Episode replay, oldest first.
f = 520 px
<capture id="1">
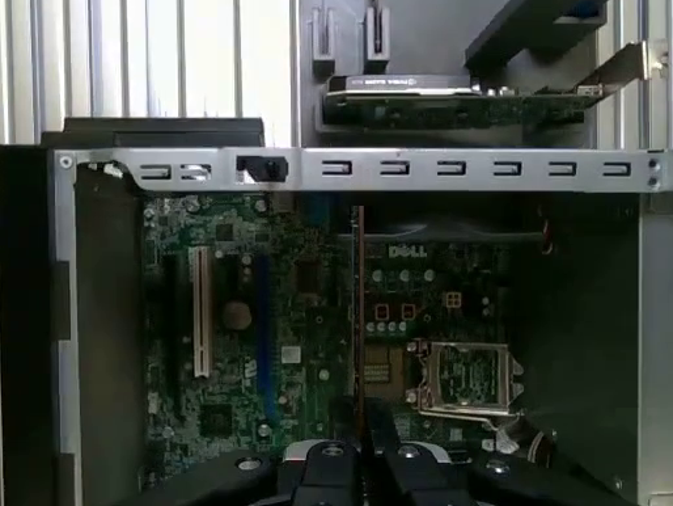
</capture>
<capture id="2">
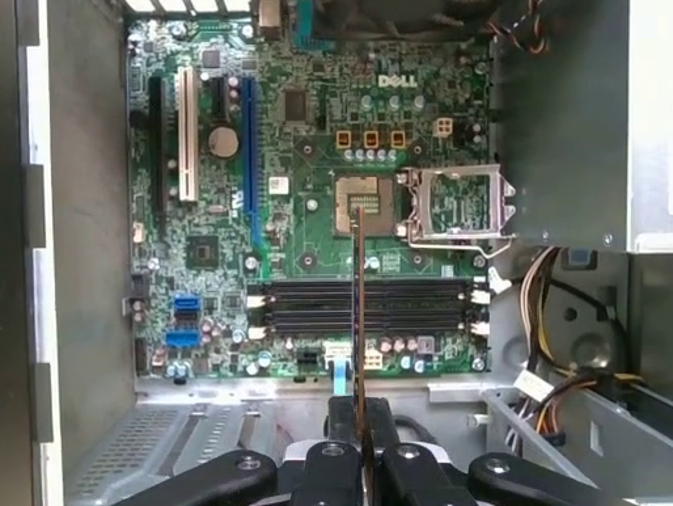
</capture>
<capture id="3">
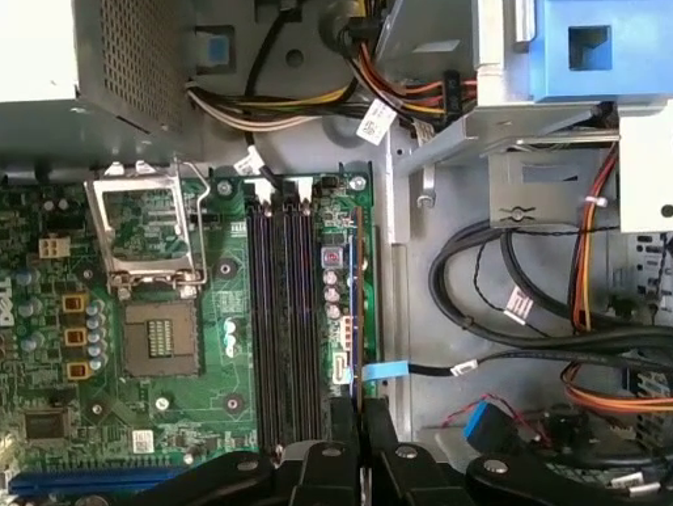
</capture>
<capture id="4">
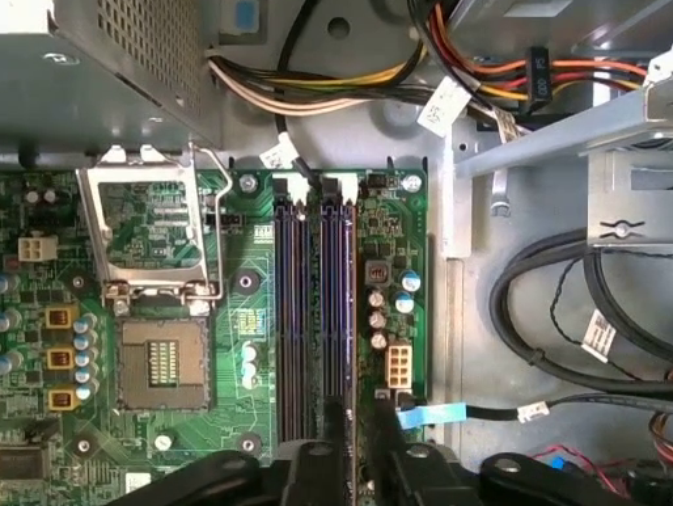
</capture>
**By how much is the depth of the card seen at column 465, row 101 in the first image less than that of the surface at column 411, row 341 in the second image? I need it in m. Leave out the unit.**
0.055

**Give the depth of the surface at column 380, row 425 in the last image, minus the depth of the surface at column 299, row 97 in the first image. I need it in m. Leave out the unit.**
-0.223

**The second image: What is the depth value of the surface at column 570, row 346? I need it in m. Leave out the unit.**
0.382

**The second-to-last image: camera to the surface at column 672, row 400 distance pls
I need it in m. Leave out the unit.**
0.235

